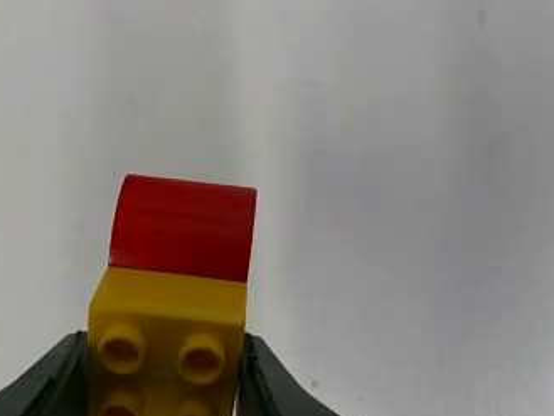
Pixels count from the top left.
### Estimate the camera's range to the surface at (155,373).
5.1 inches.

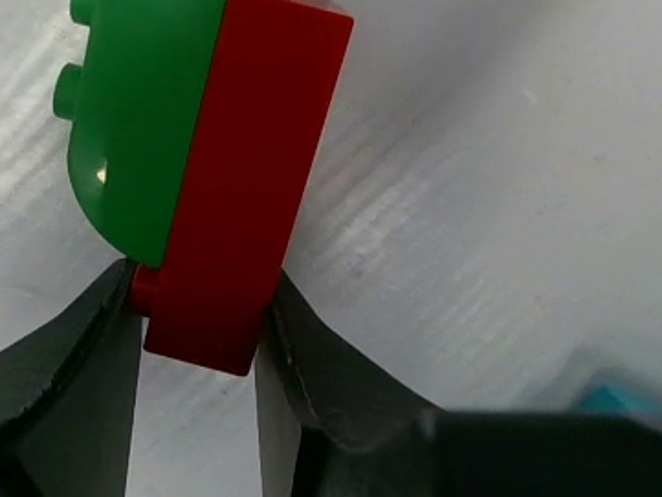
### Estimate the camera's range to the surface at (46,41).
5.1 inches.

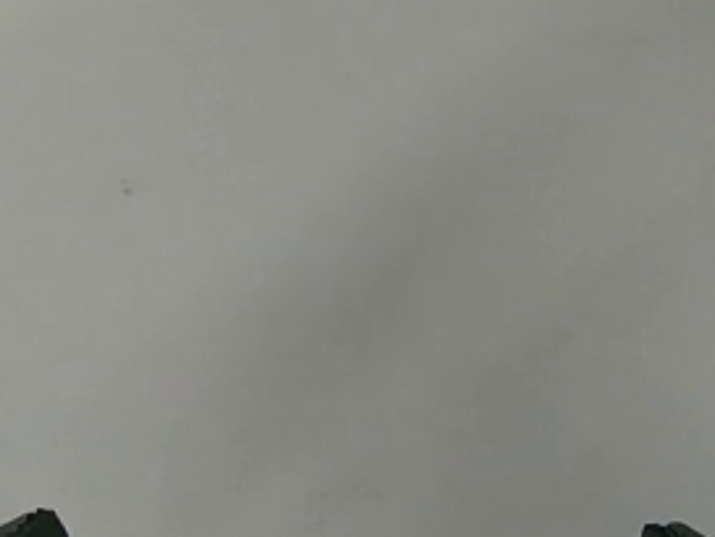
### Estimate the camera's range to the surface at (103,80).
19.0 inches.

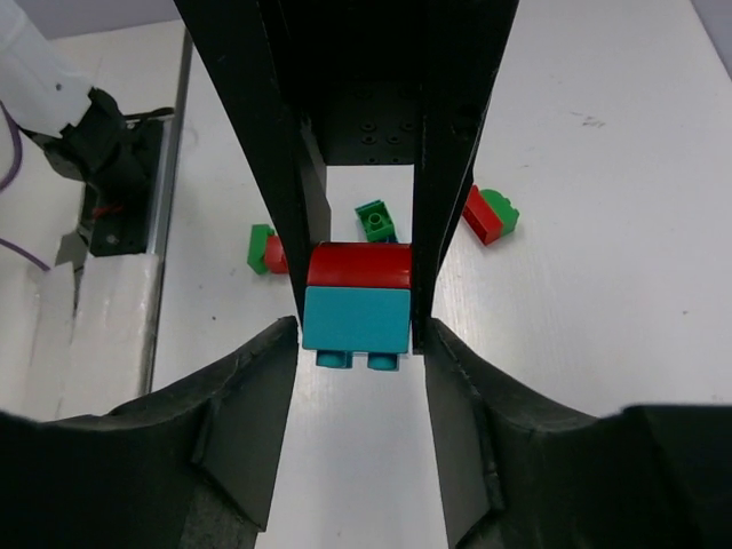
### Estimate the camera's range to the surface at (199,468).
2.7 inches.

